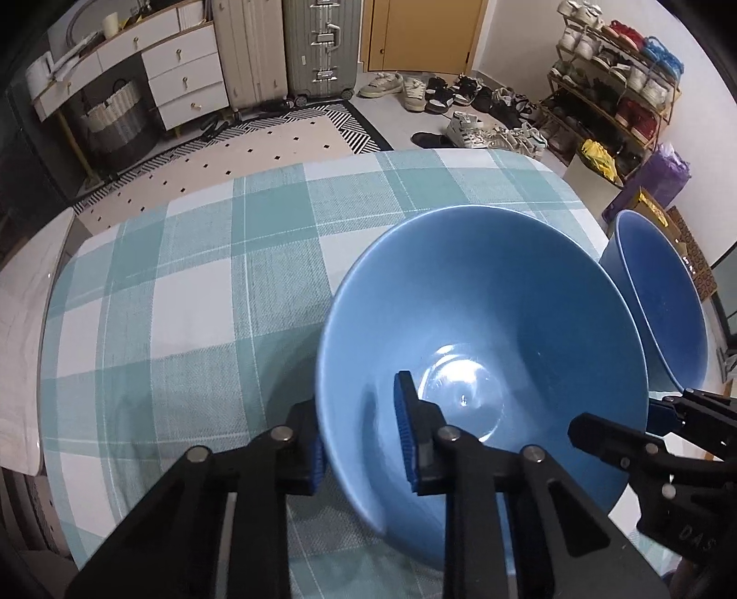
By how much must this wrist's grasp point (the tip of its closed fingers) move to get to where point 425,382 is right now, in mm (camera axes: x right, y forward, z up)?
(35, 26, -9)

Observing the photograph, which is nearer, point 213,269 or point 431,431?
point 431,431

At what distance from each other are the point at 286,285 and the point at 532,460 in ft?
0.59

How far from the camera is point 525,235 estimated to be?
133 millimetres

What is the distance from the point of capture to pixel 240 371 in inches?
6.59

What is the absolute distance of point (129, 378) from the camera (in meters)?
0.15

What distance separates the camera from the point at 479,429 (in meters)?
0.15

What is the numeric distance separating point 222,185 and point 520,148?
1162 millimetres

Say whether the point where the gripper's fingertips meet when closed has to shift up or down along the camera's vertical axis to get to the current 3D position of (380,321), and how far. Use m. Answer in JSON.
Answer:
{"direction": "up", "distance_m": 0.028}

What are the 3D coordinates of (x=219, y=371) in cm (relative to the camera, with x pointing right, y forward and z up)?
(-9.7, 16.6, -4.3)

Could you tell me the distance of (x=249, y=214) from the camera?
22.4 centimetres

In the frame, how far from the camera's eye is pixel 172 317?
0.18m

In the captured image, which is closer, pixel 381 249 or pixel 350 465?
pixel 350 465

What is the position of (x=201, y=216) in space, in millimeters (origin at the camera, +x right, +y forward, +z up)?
(-154, 221, 83)

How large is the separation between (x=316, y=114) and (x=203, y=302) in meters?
1.26

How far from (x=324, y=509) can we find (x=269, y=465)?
0.11m

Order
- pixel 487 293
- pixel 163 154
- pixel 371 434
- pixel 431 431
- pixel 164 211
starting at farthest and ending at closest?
pixel 163 154, pixel 164 211, pixel 487 293, pixel 371 434, pixel 431 431

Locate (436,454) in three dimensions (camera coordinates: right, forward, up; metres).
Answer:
(0.020, 0.070, -0.042)

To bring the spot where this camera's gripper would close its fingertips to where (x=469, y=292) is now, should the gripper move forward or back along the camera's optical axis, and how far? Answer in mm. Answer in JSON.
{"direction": "forward", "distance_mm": 23}

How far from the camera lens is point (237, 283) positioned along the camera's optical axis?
0.19 m

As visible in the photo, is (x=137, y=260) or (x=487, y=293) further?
(x=137, y=260)

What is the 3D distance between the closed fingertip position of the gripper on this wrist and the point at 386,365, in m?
0.01

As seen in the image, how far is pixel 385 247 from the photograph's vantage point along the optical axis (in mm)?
117

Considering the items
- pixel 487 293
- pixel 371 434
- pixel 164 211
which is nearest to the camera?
pixel 371 434

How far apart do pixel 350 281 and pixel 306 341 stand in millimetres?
86

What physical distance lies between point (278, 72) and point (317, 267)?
4.331 ft

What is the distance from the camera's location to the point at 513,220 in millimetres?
130
